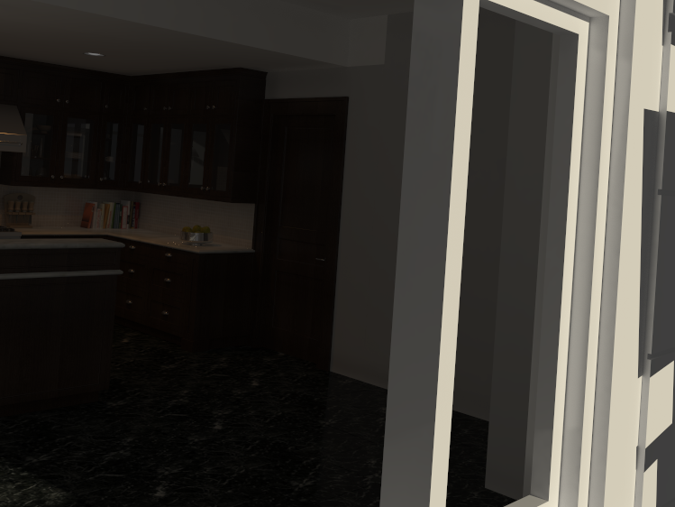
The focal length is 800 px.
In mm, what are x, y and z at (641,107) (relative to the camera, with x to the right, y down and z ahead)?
(952, -453, 2417)

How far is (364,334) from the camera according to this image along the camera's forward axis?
6.60 m

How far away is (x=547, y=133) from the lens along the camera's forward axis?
2.55 m

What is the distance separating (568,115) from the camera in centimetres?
236

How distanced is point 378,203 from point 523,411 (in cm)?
258

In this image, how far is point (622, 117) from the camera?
2372mm

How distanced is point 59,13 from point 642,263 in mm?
4223

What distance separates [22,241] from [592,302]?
3.98m

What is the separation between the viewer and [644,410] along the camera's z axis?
260 centimetres

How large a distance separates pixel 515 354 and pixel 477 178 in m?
1.78

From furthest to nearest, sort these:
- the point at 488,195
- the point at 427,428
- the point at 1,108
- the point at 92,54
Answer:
the point at 1,108, the point at 92,54, the point at 488,195, the point at 427,428

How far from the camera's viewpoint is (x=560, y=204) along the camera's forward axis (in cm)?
239

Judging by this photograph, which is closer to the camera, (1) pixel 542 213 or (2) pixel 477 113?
(1) pixel 542 213

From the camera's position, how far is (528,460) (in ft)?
8.69

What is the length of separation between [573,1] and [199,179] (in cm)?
594

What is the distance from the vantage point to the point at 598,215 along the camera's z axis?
2.39 metres

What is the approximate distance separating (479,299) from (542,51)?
2138mm

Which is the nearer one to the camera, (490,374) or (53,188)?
(490,374)

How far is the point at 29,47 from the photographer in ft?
22.9

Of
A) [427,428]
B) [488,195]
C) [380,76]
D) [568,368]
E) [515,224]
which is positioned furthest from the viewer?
[380,76]

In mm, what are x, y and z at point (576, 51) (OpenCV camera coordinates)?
(724, -608, 2332)

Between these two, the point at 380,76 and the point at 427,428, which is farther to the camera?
the point at 380,76

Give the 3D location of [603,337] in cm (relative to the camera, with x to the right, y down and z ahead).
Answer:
(82, 26, 245)
